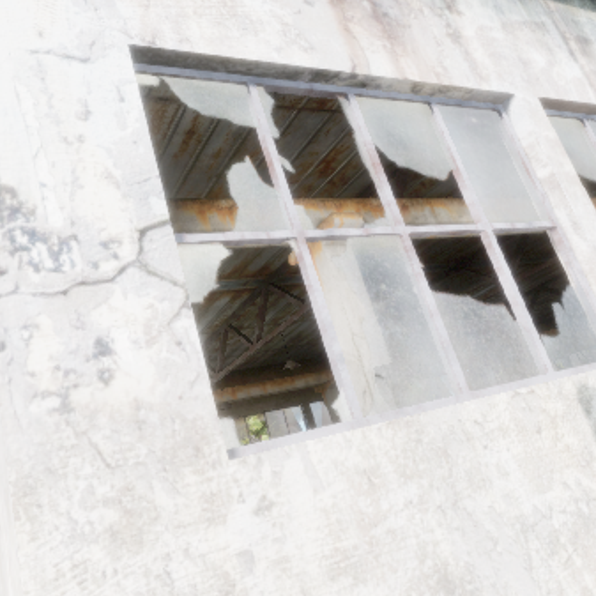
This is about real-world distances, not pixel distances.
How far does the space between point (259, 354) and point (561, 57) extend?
17.1 metres

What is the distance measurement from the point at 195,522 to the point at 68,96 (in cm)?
242

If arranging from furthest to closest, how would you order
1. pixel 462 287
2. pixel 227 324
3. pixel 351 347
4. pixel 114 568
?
pixel 462 287
pixel 227 324
pixel 351 347
pixel 114 568

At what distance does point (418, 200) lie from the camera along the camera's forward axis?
8.91 meters

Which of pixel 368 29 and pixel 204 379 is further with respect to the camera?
pixel 368 29

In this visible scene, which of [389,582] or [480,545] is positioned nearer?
[389,582]

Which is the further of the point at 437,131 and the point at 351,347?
the point at 351,347

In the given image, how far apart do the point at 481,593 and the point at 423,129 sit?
791 cm

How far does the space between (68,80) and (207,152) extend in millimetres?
5256

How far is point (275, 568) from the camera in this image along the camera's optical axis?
105 inches

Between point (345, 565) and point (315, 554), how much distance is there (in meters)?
0.18

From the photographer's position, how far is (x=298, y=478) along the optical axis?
2913 mm

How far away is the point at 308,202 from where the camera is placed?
7.79 meters

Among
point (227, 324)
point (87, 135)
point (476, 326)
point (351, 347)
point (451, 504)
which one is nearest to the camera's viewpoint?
point (87, 135)

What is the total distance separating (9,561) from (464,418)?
8.78 feet

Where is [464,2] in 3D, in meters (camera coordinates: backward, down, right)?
(-5.86, -2.98, 1.65)

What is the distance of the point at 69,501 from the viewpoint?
2.35m

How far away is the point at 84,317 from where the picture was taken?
106 inches

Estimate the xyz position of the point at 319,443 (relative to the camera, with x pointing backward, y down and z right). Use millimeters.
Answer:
(-3054, 777, 100)

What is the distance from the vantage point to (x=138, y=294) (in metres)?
2.88

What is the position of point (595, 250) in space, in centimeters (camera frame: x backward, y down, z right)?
(-512, -41, 253)

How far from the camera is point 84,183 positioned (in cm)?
298

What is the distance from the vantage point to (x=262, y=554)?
8.76 ft
